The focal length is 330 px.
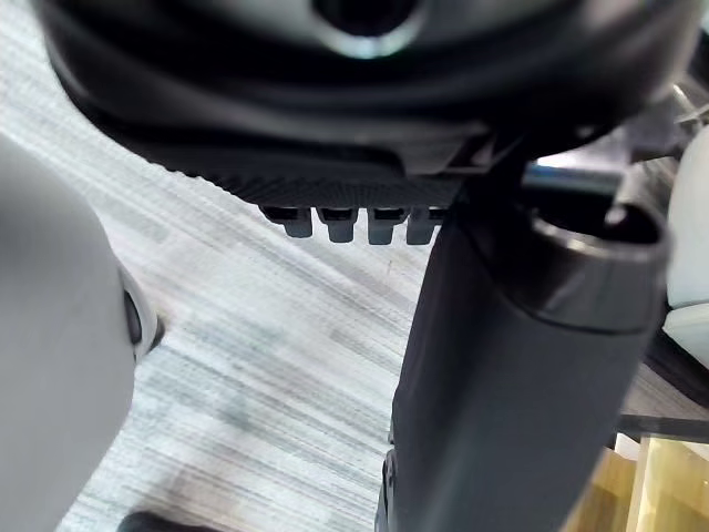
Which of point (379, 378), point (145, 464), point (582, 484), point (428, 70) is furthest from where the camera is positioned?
point (379, 378)

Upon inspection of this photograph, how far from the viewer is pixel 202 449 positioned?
51.5 centimetres

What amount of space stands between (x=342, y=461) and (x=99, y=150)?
2.181ft

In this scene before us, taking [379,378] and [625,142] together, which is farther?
[379,378]

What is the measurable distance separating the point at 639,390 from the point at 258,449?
3.296 feet

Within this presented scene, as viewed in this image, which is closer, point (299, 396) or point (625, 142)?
point (625, 142)

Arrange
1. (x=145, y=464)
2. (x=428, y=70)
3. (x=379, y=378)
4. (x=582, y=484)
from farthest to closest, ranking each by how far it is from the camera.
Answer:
(x=379, y=378), (x=145, y=464), (x=582, y=484), (x=428, y=70)

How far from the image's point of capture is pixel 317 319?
617 millimetres

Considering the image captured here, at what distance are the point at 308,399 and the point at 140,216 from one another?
41.5 centimetres

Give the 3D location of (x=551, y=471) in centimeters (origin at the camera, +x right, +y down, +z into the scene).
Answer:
(2.9, 3.0, 5.3)

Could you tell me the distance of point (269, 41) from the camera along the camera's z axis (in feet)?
0.122

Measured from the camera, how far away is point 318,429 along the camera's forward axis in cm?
58.1

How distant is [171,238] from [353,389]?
0.412m

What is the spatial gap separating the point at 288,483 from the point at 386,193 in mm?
611

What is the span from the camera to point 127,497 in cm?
47.2

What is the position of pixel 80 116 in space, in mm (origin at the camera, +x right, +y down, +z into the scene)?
(-470, -274, 533)

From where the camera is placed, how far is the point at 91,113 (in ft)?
0.154

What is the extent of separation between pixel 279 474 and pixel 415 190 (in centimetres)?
60.8

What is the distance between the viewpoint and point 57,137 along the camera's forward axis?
0.514 metres

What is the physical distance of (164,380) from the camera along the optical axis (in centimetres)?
51.5

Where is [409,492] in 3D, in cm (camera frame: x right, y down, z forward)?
(0.8, 3.9, 6.2)

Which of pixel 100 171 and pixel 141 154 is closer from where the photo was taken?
pixel 141 154

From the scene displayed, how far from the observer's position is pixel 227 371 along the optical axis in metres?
0.548
